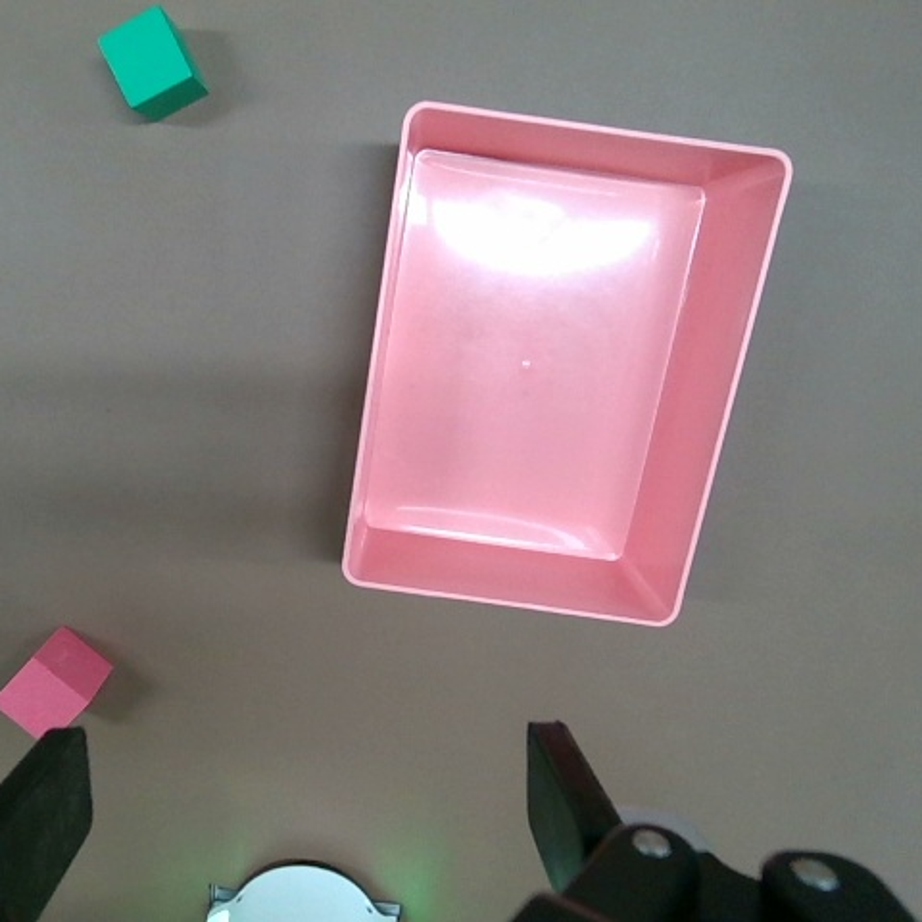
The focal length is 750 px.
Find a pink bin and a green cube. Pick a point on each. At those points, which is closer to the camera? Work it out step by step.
Pink bin: at (573, 267), depth ~ 56.6 cm
Green cube: at (158, 77), depth ~ 50.2 cm
Depths: 50.2 < 56.6
Closer to the camera: green cube
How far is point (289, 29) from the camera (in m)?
0.537
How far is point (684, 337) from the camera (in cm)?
55.9
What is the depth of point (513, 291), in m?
0.573
